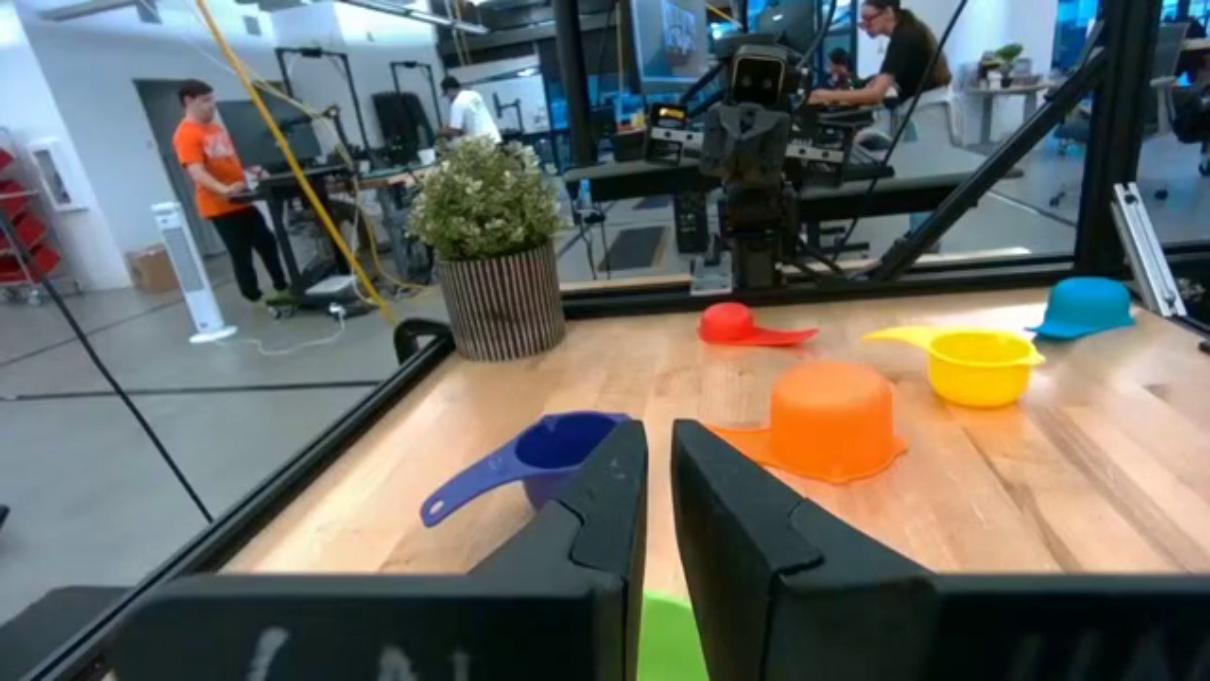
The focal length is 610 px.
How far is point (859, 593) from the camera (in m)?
0.047
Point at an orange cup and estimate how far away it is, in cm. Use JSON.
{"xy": [829, 441], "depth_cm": 39.2}
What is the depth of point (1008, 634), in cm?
3.5
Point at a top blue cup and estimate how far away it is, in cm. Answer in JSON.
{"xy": [1089, 299], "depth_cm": 55.6}
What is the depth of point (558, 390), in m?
0.588
